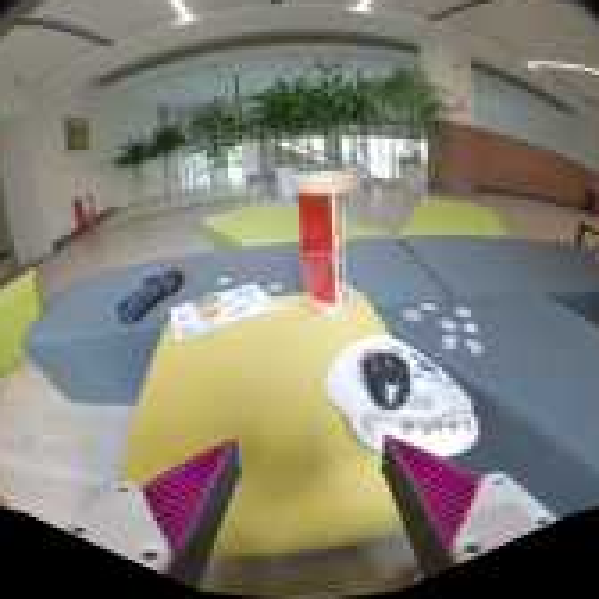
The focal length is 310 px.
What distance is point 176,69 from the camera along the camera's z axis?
497.2 centimetres

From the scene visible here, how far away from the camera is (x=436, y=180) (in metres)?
4.61

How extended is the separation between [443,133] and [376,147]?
1214 mm

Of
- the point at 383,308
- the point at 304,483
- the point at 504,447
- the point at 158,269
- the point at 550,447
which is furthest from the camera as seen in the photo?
the point at 158,269

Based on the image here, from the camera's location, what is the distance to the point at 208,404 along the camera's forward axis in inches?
16.03

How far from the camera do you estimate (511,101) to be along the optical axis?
169.93 inches

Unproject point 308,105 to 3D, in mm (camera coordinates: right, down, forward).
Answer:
(115, -2581, 3544)

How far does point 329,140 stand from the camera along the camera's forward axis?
4.56m

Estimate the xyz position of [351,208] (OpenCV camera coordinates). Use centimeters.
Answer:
(58.3, -104.0, 341.6)

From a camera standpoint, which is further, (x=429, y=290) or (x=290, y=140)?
(x=290, y=140)

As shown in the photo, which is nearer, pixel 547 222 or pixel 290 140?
pixel 547 222

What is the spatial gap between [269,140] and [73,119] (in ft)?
12.57

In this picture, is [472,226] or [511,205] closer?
[472,226]

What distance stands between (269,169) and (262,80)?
9.099 ft

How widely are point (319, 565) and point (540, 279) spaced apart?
1038 millimetres

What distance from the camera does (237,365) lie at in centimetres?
48.1

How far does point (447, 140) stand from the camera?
405.3 centimetres

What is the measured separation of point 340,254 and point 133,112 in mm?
7903

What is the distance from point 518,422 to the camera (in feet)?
1.30

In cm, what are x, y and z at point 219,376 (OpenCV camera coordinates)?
(-12.4, 11.7, 46.0)

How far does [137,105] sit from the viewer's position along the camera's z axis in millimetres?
5625

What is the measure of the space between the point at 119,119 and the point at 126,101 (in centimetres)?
66.2

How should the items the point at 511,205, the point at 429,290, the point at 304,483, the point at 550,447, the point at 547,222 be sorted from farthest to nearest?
the point at 511,205 → the point at 547,222 → the point at 429,290 → the point at 550,447 → the point at 304,483
